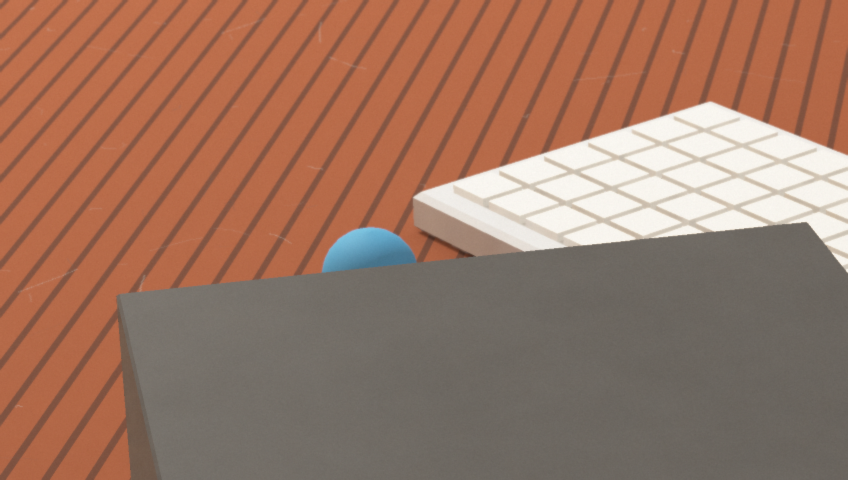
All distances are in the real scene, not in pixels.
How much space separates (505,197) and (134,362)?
0.285 m

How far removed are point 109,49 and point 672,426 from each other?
54.5 cm

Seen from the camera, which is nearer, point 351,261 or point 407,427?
point 407,427

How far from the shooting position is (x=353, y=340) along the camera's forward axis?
2.314 feet

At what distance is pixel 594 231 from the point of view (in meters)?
0.936

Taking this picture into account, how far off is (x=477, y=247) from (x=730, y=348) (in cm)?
26.9

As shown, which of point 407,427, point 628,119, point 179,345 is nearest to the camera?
point 407,427

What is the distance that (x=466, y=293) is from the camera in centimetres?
72.8

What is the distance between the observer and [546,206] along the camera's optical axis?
0.956 m

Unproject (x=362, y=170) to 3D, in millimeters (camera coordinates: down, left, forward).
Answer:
(-24, 21, 1036)

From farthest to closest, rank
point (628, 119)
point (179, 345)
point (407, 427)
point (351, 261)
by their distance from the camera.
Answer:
point (628, 119), point (351, 261), point (179, 345), point (407, 427)

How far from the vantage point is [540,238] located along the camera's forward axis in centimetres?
94.0

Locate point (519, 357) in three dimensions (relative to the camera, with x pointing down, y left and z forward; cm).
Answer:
(2.7, -2.2, 69.4)

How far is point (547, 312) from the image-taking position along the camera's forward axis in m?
0.716

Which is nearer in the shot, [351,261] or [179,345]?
[179,345]

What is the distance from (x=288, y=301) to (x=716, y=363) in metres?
0.109

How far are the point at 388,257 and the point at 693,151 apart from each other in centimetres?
14.1

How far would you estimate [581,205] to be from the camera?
95.6 cm

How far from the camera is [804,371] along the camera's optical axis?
682 mm

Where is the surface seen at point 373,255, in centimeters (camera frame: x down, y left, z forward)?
(0.5, 1.5, 90.2)

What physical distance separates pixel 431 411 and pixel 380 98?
44.1cm

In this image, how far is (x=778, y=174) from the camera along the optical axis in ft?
3.198

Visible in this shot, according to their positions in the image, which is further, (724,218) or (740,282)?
(724,218)
